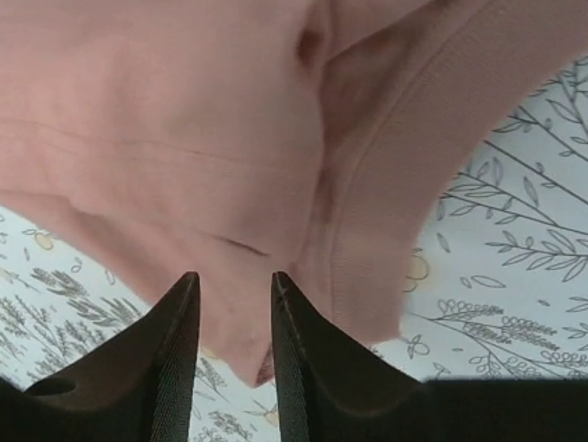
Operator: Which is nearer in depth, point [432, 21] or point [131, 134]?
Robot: Point [432, 21]
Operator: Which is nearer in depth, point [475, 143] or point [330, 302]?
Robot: Point [475, 143]
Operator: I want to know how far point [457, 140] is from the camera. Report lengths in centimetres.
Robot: 14.5 centimetres
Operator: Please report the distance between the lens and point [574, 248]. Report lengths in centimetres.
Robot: 15.3 centimetres
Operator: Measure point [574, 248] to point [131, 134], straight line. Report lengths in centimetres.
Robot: 12.8 centimetres
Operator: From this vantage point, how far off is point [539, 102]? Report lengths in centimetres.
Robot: 13.4 centimetres
